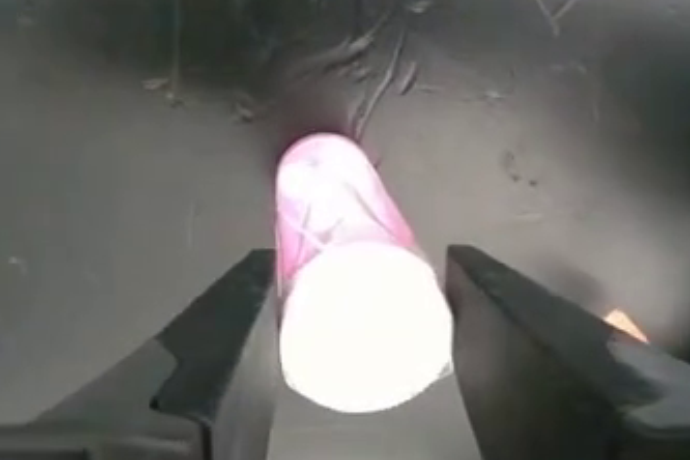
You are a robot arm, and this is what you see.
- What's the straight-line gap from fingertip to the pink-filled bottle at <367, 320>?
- 0.7 inches.
